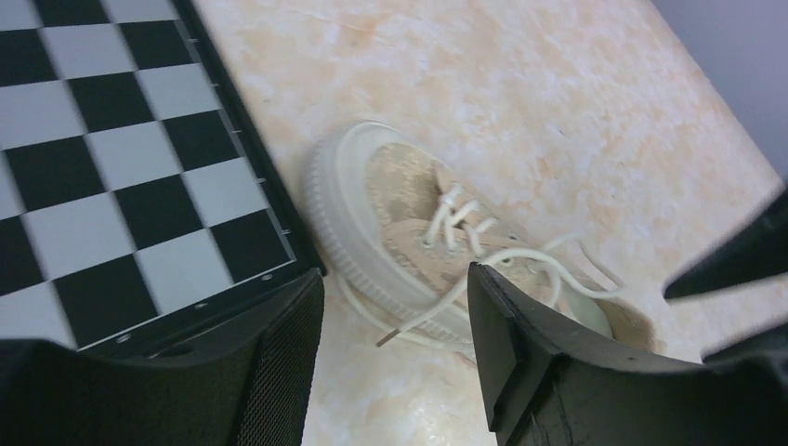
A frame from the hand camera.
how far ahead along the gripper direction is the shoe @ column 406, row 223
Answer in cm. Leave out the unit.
7.0
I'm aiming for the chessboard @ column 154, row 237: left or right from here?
left
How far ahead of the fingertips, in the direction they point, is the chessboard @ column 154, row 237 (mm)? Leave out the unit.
46
